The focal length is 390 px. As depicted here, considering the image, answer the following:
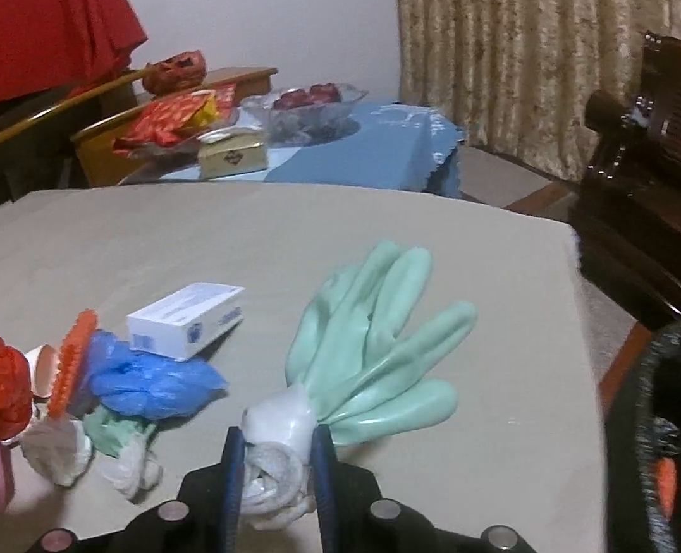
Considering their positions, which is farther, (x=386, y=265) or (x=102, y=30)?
(x=102, y=30)

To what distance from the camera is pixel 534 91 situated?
1773 mm

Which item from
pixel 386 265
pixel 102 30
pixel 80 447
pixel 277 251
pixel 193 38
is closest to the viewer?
pixel 386 265

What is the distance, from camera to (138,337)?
27.0 centimetres

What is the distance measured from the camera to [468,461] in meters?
0.24

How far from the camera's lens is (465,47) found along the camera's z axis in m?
1.93

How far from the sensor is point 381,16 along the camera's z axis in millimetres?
2087

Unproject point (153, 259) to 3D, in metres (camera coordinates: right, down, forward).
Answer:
(-0.237, -0.028, 0.458)

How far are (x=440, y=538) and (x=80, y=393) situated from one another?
282 millimetres

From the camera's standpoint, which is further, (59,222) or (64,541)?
(59,222)

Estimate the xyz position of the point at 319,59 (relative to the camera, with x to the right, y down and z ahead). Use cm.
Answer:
(-7.3, -125.7, 199.5)

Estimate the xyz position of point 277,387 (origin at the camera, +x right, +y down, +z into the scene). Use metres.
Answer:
(-0.048, 0.087, 0.294)

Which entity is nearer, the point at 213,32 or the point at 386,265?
the point at 386,265

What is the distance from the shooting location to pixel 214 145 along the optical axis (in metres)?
0.63

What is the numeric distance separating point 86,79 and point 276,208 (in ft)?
3.30

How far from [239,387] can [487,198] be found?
1.61m

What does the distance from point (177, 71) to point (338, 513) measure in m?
1.52

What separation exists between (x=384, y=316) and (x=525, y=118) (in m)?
2.24

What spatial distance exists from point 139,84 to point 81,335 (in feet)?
5.75

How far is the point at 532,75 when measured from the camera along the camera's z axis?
5.681 feet

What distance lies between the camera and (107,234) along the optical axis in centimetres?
53.3

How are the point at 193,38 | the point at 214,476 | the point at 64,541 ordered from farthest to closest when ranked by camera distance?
the point at 193,38 → the point at 214,476 → the point at 64,541

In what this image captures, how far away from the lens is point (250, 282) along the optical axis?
1.325 feet
